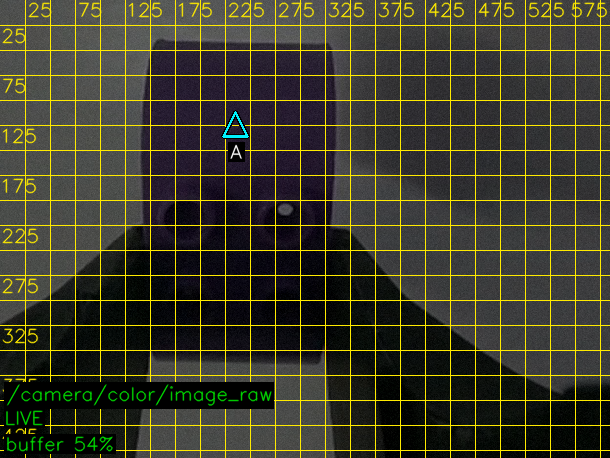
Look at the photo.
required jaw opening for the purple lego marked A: 3.1 cm.
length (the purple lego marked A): 5.5 cm.
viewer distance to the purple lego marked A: 12.6 cm.
